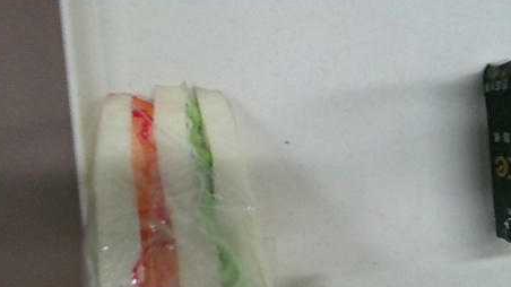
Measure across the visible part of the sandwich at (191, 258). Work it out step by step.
Real size ≈ 4.9 cm
Endpoints: (96, 269), (262, 250)
Apparent size = √((262 − 96)² + (269 − 250)²) = 167 px
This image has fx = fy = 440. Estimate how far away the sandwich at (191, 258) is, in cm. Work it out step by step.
Depth = focal length × real size / apparent size = 440 × 4.9 / 167 = 12.9 cm
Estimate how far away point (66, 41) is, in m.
0.179
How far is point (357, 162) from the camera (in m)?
0.187
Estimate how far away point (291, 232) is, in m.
0.188
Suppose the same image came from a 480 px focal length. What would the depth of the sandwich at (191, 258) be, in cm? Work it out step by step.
Depth = focal length × real size / apparent size = 480 × 4.9 / 167 = 14.1 cm
